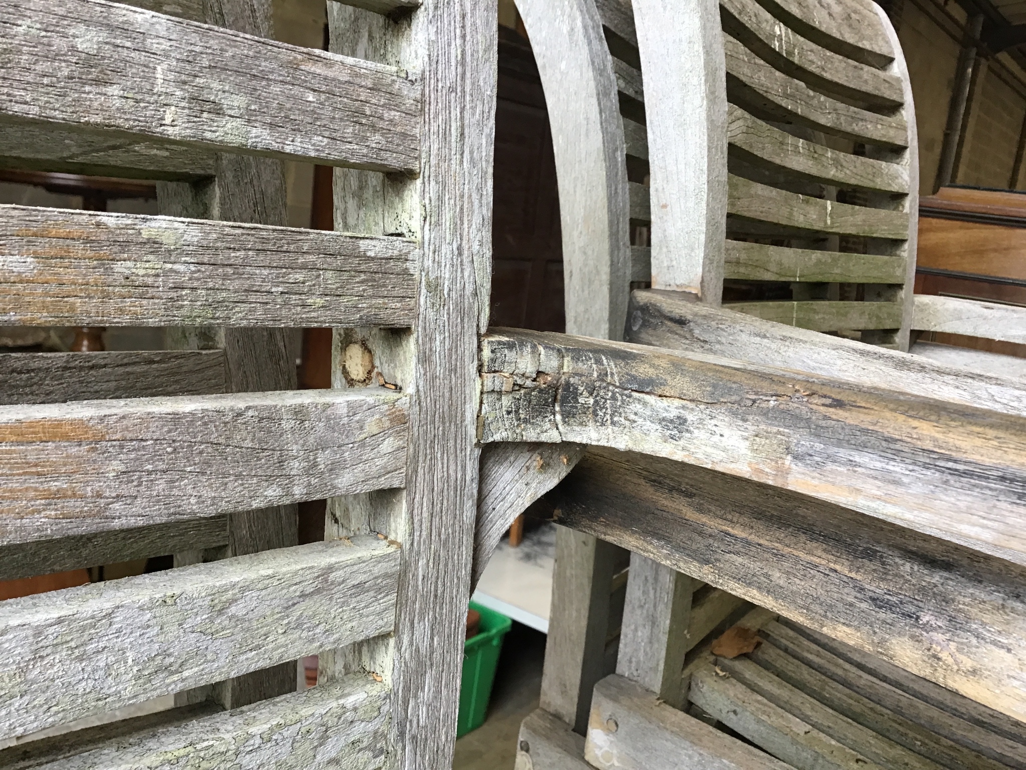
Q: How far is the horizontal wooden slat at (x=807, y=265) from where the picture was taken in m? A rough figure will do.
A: 1.8
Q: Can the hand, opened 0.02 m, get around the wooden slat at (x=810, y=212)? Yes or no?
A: no
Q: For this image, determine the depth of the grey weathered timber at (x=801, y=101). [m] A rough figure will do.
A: 1.7
